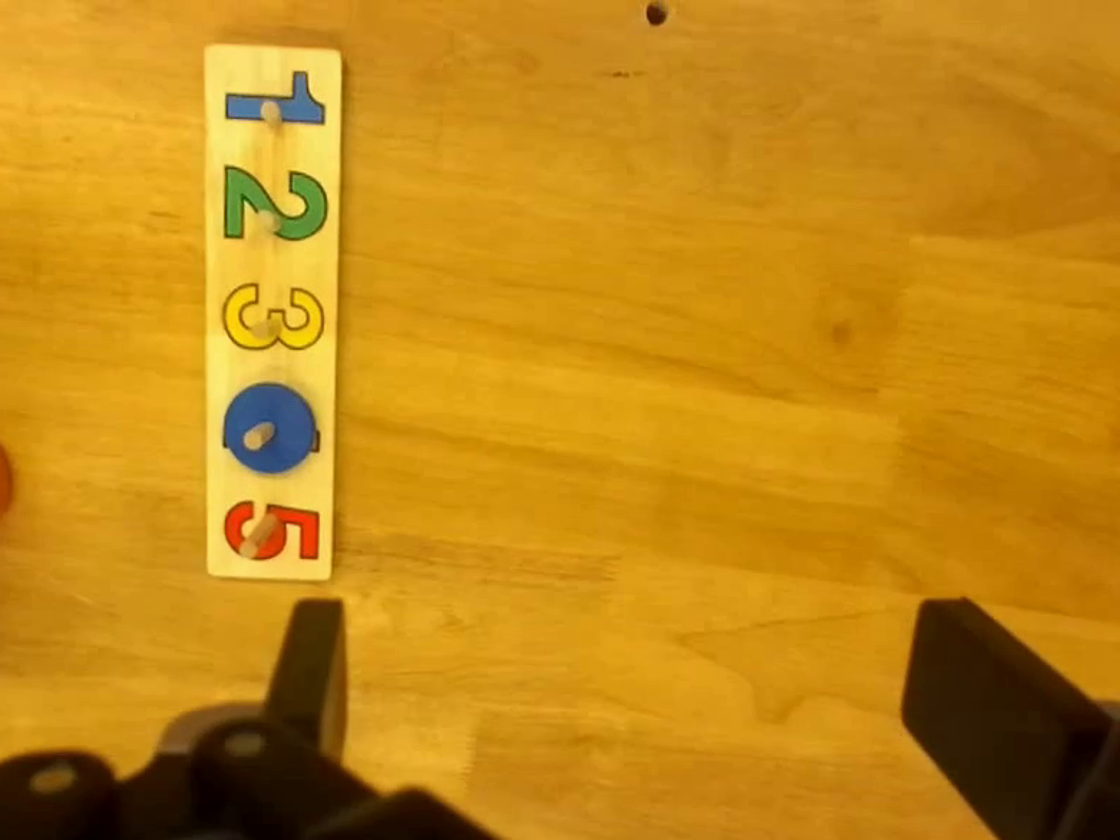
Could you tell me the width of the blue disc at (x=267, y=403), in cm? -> I'd put it at 3.9 centimetres.
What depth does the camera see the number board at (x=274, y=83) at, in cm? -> Estimated at 42.5 centimetres.
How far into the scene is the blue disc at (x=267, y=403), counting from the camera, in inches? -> Looks like 17.5 inches.
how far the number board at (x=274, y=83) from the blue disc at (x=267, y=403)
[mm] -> Around 129 millimetres.
